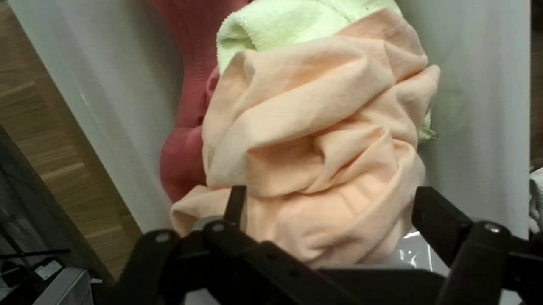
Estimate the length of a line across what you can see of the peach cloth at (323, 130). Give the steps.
Actual size ≈ 13.3 cm
Opposite edges: (210, 104), (417, 153)
Apparent size = √((417 - 210)² + (153 - 104)²) = 213 px
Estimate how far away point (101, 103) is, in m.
0.211
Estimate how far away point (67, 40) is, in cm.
19.4
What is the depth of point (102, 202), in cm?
67.3
